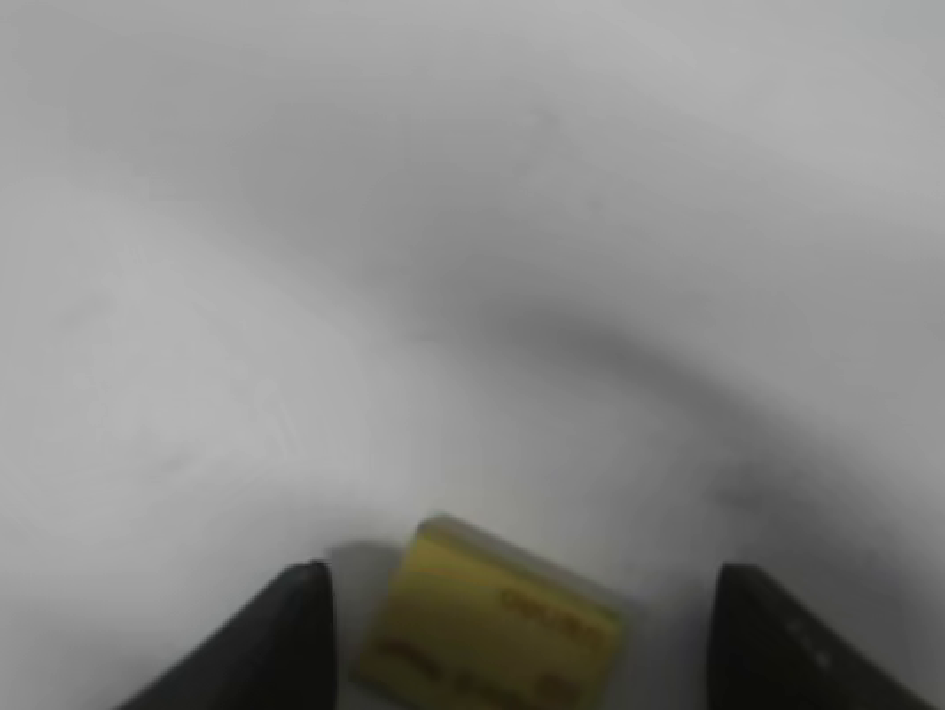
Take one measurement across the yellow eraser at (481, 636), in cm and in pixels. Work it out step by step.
Real size: about 3.2 cm
Opposite edges: (391, 594), (601, 693)
Apparent size = sqrt((601 - 391)^2 + (693 - 594)^2) = 232 px
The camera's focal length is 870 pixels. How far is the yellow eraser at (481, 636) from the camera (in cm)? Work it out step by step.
Distance = focal length * real size / apparent size = 870 * 3.2 / 232 = 12.0 cm
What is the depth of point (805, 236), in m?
0.132
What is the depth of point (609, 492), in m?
0.130
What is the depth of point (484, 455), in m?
0.130
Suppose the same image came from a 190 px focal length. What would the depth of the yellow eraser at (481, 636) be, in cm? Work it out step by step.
Distance = focal length * real size / apparent size = 190 * 3.2 / 232 = 2.6 cm
